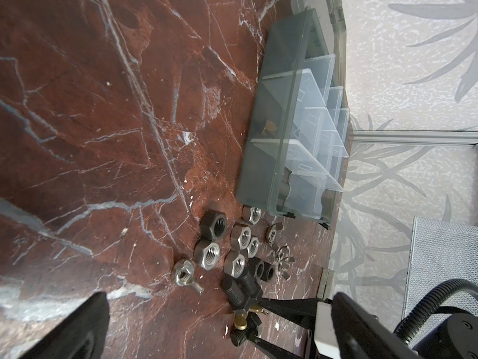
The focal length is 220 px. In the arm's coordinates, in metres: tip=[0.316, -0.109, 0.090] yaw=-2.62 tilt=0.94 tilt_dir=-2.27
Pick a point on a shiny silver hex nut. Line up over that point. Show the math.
Shiny silver hex nut: at (241, 233)
Going straight down, the gripper lands at: (119, 249)
Error right in the image ≈ 0.127 m
Error up in the image ≈ -0.029 m (measured parallel to the ground, though from here the point appears above the landing spot)
Image right, in the arm's axes = (cos(yaw), sin(yaw)) = (cos(-2.62), sin(-2.62)) = (-0.867, -0.498)
Image up, in the arm's axes = (-sin(yaw), cos(yaw)) = (0.498, -0.867)
Move = error right * image right + error up * image up = 0.127 * (-0.867, -0.498) + (-0.029) * (0.498, -0.867) = (-0.125, -0.038) m
Target = tip + move = (0.316, -0.109) + (-0.125, -0.038) = (0.191, -0.147) m
Distance to move = sqrt((-0.125)^2 + (-0.038)^2) = 0.131 m
Lined up to begin with (within 0.02 m)? 0.131 >= 0.02, so no
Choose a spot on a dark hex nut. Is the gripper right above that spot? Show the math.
Dark hex nut: at (213, 223)
Going straight down, the gripper lands at: (119, 249)
Error right in the image ≈ 0.078 m
Error up in the image ≈ -0.005 m (measured parallel to the ground, though from here the point appears above the landing spot)
Image right, in the arm's axes = (cos(yaw), sin(yaw)) = (cos(-2.62), sin(-2.62)) = (-0.867, -0.498)
Image up, in the arm's axes = (-sin(yaw), cos(yaw)) = (0.498, -0.867)
Move = error right * image right + error up * image up = 0.078 * (-0.867, -0.498) + (-0.005) * (0.498, -0.867) = (-0.070, -0.035) m
Target = tip + move = (0.316, -0.109) + (-0.070, -0.035) = (0.246, -0.144) m
Distance to move = sqrt((-0.070)^2 + (-0.035)^2) = 0.078 m
Lined up (within 0.02 m)? 0.078 >= 0.02, so no
